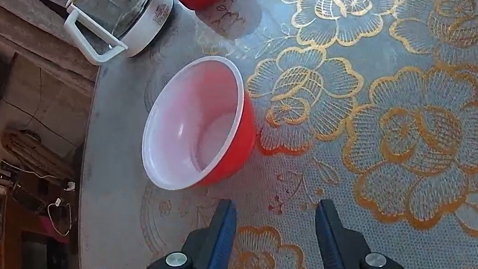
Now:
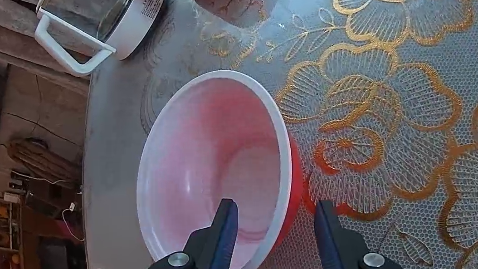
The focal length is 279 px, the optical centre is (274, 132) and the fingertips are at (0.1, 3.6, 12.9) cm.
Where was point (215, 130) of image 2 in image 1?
[202, 100]
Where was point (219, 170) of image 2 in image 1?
[201, 130]
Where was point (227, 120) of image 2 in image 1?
[211, 93]
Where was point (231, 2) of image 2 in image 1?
[222, 17]
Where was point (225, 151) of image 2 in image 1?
[207, 116]
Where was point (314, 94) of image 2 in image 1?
[270, 78]
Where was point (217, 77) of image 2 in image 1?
[207, 60]
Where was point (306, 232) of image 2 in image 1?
[256, 166]
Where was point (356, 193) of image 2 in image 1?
[290, 138]
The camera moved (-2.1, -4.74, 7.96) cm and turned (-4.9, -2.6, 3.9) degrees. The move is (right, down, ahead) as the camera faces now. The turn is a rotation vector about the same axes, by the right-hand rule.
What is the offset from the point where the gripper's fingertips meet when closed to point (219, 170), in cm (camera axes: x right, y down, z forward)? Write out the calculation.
In image 1: (201, 130)
Lens distortion: small
With the camera's turn undone = (201, 130) rotated by (4.9, 2.6, -3.9) degrees = (213, 111)
Parallax in y = 111 - 170 = -59 px
Pixels from centre = 111 - 132 = -21 px
Depth = (focal length × move down - pixels from centre × move ahead) / parallax = (279 × (-4.74) - (-21) × 7.96) / (-59) = (-1322.46 - (-167.16)) / (-59) = -1155.3 / (-59) = 19.6 cm
Right of the camera ≈ -4.0 cm
Down from the camera ≈ 2.7 cm
From the fingertips = (right, down, depth) - fingertips = (-4.0, 2.7, 19.6) - (0.1, 3.6, 12.9) = (-4.1, -0.9, 6.7) cm
Between the fingers? no
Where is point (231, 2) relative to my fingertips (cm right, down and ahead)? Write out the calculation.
In image 1: (222, 17)
Lens distortion: too large to triangulate
Depth by eye ≈ 25.1 cm
Right of the camera ≈ -4.3 cm
Down from the camera ≈ -12.8 cm
From the fingertips = (right, down, depth) - fingertips = (-4.3, -12.8, 25.1) - (0.1, 3.6, 12.9) = (-4.4, -16.4, 12.2) cm
Between the fingers? no
